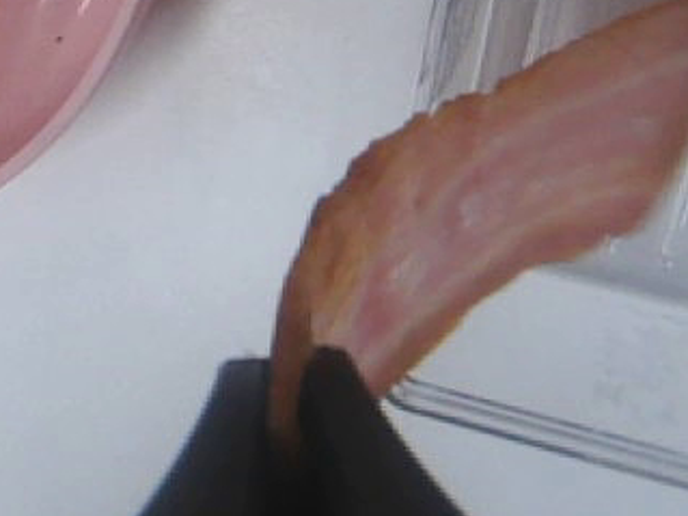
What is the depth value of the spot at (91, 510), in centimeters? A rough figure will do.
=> Close to 29 centimeters.
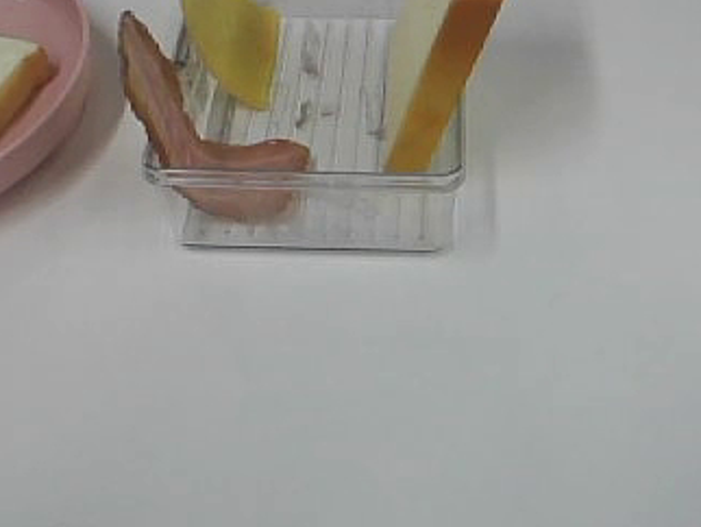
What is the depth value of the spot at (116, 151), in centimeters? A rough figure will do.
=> Close to 53 centimeters.
